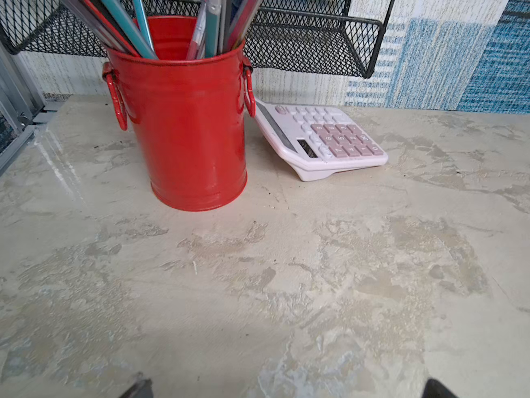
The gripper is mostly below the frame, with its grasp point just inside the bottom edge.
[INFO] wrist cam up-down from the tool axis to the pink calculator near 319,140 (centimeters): up: 4.3
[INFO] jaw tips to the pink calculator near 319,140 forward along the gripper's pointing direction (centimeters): 23.5
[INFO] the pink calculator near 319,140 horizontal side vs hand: right
